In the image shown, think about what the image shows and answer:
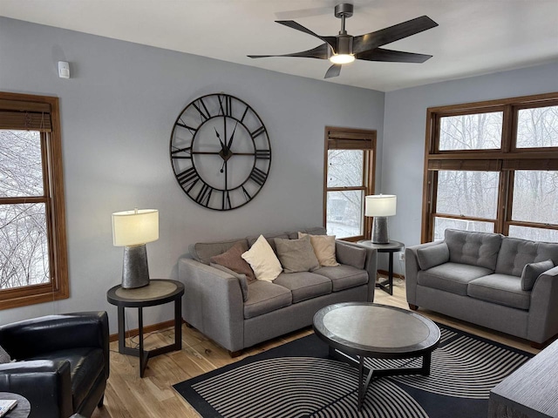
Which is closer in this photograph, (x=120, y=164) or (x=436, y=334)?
(x=436, y=334)

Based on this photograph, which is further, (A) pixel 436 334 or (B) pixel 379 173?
(B) pixel 379 173

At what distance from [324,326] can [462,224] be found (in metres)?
3.00

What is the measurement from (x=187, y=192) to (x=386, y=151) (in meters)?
3.16

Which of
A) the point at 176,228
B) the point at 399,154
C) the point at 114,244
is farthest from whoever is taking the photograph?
the point at 399,154

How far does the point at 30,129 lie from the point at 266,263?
7.59 ft

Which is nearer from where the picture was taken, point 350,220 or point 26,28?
point 26,28

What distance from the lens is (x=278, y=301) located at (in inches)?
135

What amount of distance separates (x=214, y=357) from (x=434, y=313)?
2.50m

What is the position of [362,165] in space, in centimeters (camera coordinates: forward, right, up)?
(564, 122, 63)

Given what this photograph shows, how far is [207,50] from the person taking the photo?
3.63 metres

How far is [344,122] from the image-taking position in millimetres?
5184

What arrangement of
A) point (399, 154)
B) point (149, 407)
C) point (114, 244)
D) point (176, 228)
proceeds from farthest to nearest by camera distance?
point (399, 154) > point (176, 228) > point (114, 244) > point (149, 407)

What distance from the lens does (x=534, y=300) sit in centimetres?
336

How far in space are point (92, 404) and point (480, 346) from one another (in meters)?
3.15

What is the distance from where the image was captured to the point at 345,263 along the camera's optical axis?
4.41m

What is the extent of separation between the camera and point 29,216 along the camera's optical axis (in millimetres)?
3117

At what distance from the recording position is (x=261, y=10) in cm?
266

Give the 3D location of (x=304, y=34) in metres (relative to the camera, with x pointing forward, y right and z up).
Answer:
(3.11, 0.21, 1.41)

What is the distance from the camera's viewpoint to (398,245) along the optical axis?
16.0ft

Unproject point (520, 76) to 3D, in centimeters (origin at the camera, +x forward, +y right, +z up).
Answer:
(420, 264, 145)

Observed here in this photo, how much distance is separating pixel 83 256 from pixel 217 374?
152 cm

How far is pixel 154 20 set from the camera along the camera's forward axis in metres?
2.88
